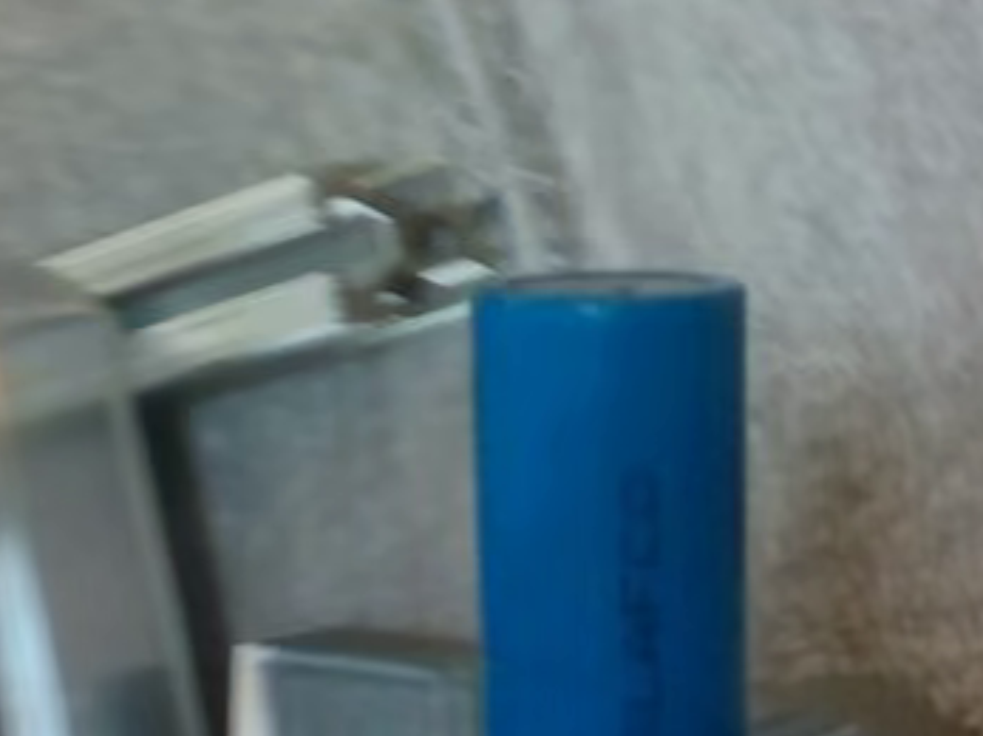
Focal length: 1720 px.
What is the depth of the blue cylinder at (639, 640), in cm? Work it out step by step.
True size ≈ 1.4 cm
Edges: (484, 642), (742, 640)
Size in pixels = √((742 − 484)² + (642 − 640)²) = 258 px
Depth = focal length × true size / size in pixels = 1720 × 1.4 / 258 = 9.3 cm
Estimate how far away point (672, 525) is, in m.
0.092
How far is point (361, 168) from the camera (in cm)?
26.9
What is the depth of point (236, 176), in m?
0.287
